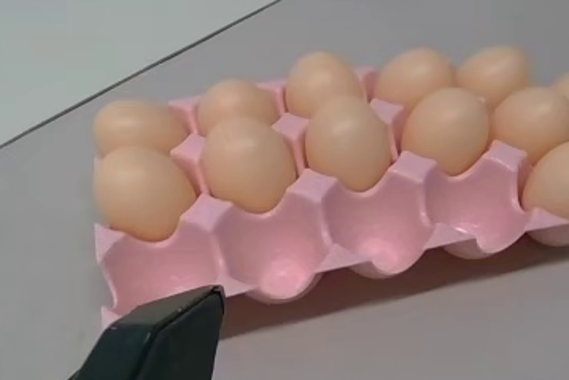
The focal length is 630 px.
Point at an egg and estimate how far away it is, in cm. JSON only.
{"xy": [143, 193], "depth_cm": 25.5}
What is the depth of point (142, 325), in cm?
7.7
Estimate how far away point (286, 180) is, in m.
0.27
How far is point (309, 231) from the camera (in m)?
0.26
